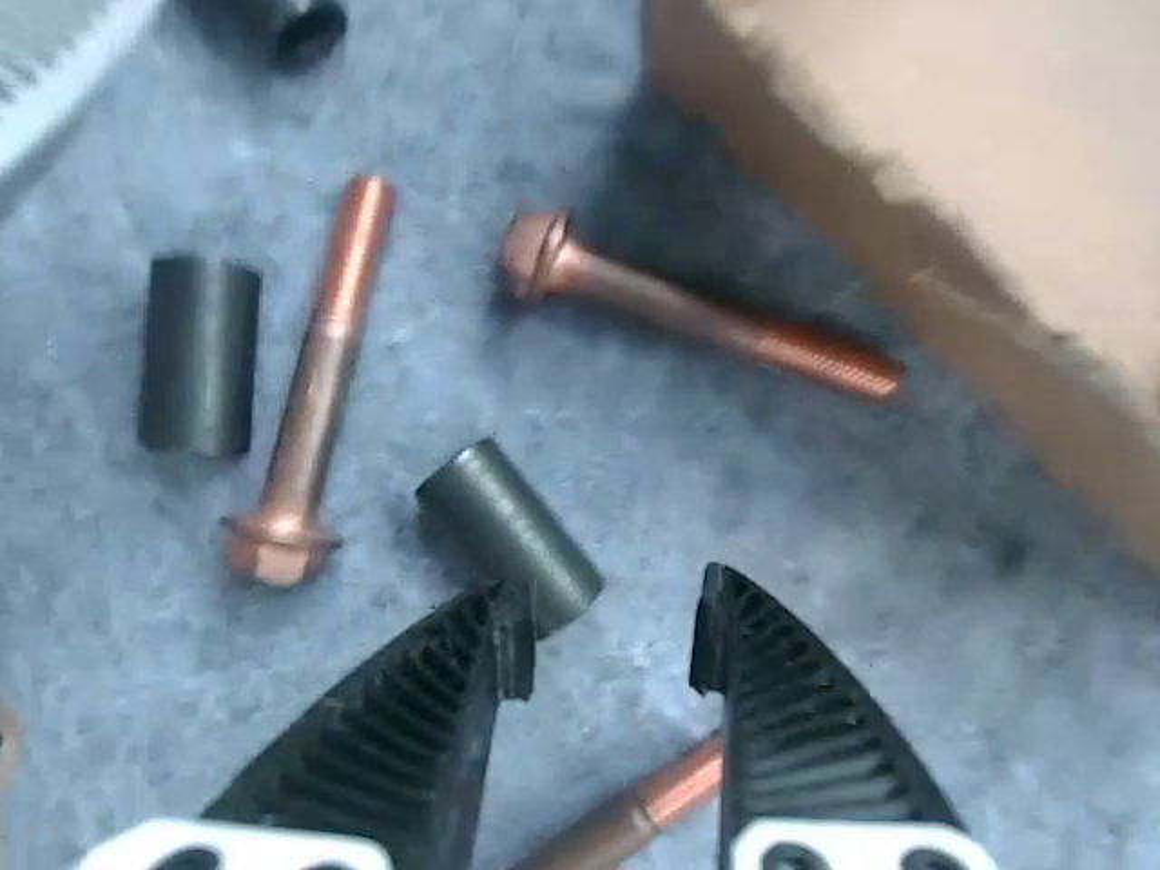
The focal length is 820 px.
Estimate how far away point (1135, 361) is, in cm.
15.1
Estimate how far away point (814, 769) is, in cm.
8.4
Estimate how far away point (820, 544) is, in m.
0.15
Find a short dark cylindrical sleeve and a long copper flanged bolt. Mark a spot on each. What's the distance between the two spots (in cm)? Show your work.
Short dark cylindrical sleeve: pixel (508, 535), depth ≈ 13.7 cm
Long copper flanged bolt: pixel (309, 390), depth ≈ 14.3 cm
Difference in the image plane ≈ 4.3 cm
Depth difference = 14.3 − 13.7 = 0.6 cm
Straight-line distance = √(difference in the image plane² + depth difference²) = √(4.3² + 0.6²) = 4.3 cm
